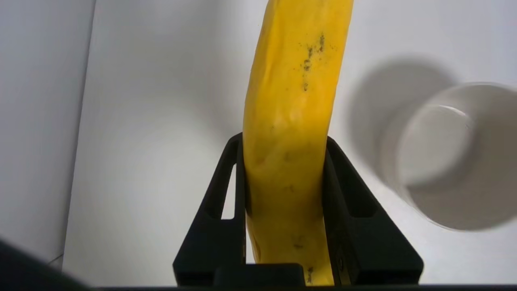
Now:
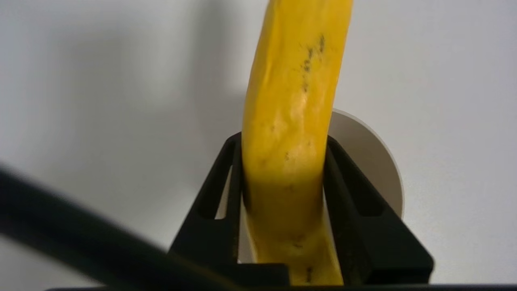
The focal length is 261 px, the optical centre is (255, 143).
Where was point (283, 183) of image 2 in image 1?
moved
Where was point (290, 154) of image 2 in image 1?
moved
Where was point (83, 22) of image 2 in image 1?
out of view
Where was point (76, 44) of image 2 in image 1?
out of view
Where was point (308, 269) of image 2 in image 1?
moved
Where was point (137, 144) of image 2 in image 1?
hidden
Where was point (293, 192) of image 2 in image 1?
moved
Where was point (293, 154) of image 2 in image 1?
moved
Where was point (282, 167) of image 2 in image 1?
moved
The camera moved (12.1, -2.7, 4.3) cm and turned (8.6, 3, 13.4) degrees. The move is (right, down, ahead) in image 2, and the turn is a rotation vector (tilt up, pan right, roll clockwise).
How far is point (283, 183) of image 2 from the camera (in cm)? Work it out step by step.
In image 1: it moved, so can't triangulate
Estimated depth ≈ 9.4 cm
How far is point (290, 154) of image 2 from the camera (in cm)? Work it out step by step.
In image 1: it moved, so can't triangulate
Estimated depth ≈ 9.2 cm
